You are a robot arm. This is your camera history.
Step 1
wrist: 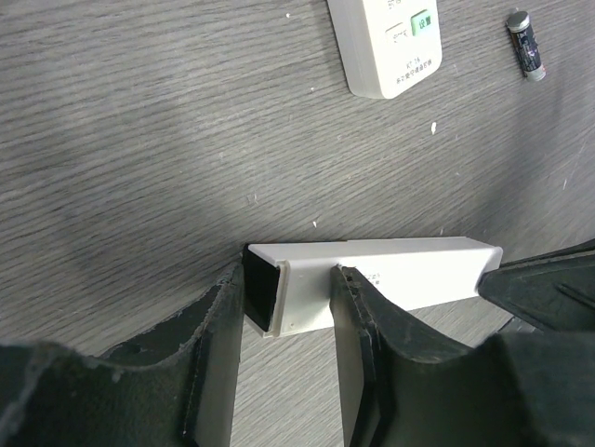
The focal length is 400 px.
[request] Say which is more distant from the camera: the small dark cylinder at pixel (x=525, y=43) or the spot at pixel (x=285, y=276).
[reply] The small dark cylinder at pixel (x=525, y=43)
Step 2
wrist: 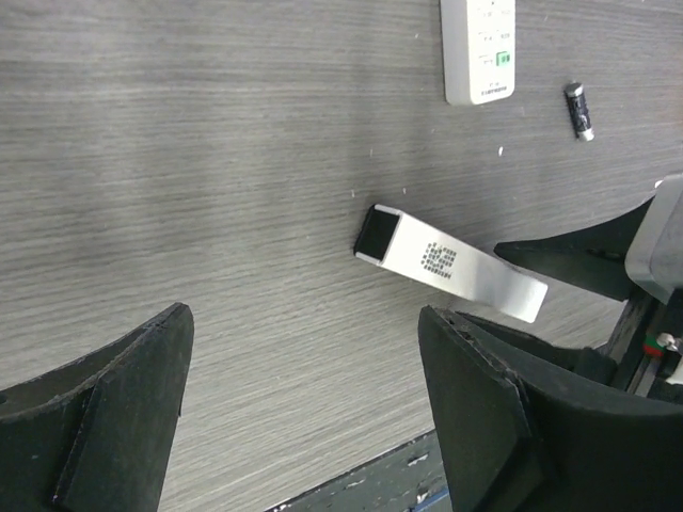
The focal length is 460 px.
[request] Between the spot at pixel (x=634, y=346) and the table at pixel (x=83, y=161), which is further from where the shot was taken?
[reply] The spot at pixel (x=634, y=346)
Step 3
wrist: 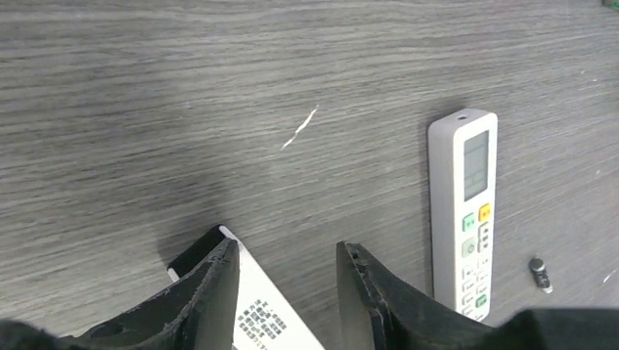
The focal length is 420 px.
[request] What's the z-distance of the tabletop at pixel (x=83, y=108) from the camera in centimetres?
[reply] 14.0 cm
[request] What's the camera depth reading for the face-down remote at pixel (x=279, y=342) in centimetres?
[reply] 18.3 cm
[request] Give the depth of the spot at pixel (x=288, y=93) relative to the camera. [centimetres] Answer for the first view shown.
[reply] 14.3 cm
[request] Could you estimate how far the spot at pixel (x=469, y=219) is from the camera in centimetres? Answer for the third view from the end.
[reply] 24.4 cm
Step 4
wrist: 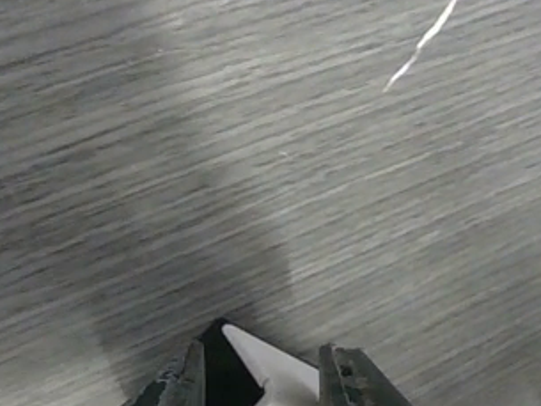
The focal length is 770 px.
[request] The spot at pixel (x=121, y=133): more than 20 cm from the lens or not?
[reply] No
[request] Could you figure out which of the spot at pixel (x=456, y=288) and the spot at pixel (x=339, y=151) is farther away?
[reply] The spot at pixel (x=456, y=288)
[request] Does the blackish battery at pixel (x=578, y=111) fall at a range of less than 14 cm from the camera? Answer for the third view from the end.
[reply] No
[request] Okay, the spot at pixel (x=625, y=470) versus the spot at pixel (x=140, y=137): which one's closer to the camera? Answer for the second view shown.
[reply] The spot at pixel (x=625, y=470)
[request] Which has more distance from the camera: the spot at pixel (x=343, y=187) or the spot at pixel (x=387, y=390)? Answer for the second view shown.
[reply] The spot at pixel (x=387, y=390)
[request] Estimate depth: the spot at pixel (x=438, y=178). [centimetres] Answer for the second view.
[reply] 26.8 cm
